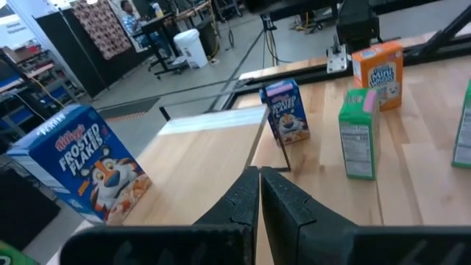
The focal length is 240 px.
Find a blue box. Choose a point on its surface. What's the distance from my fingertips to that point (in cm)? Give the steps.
Where the fingertips would meet: pixel (259, 176), depth ≈ 11.0 cm
Blue box: pixel (71, 152), depth ≈ 22.4 cm
Forward = object depth − fingertip depth = 22.4 − 11.0 = 11.4 cm
Right of the fingertips ≈ -16.8 cm
Down from the fingertips ≈ -0.3 cm
Total distance = √(forward² + right² + down²) = √(11.4² + (-16.8)² + (-0.3)²) = 20.3 cm
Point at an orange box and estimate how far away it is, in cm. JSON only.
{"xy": [378, 61], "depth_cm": 42.2}
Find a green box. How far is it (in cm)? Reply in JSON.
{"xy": [358, 116], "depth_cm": 30.9}
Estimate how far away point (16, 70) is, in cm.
242.0
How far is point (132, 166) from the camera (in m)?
0.285
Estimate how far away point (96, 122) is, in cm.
24.9
